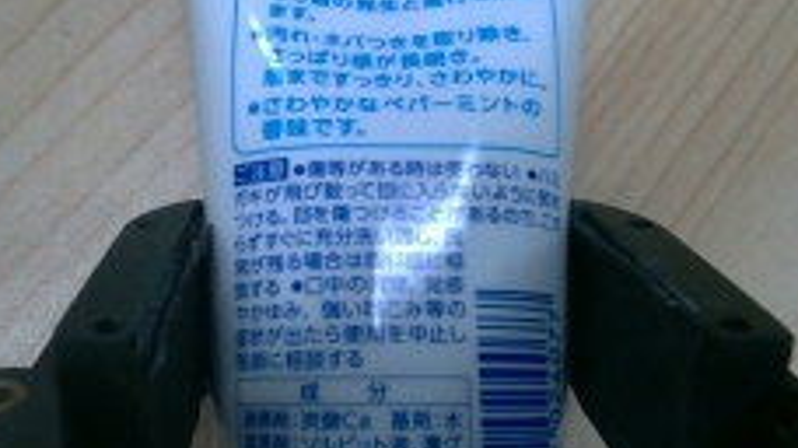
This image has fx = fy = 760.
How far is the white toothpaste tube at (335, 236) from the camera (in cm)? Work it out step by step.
Actual size ≈ 3.7 cm
Edge pixels: (211, 236), (565, 236)
Size in pixels = 565 - 211 = 354 px
Distance = focal length × actual size / size in pixels = 760 × 3.7 / 354 = 7.9 cm
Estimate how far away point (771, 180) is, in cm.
11.4
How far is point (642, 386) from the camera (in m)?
0.076
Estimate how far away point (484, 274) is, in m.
0.086
